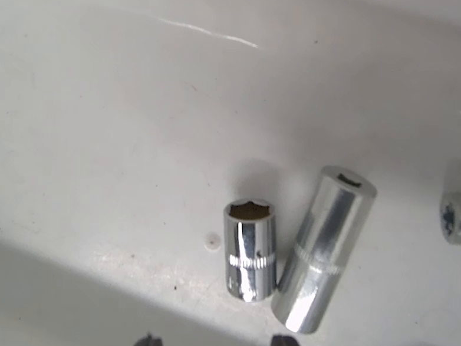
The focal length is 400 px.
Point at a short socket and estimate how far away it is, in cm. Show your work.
Location: (249, 215)
Edges: (248, 198), (251, 301)
Span in the image = sqrt((251 - 248)**2 + (301 - 198)**2) = 103 px
True span ~ 3.3 cm
Depth = focal length * true span / span in the image = 400 * 3.3 / 103 = 12.8 cm
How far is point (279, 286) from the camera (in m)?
0.136
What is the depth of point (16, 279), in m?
0.162
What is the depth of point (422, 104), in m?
0.113
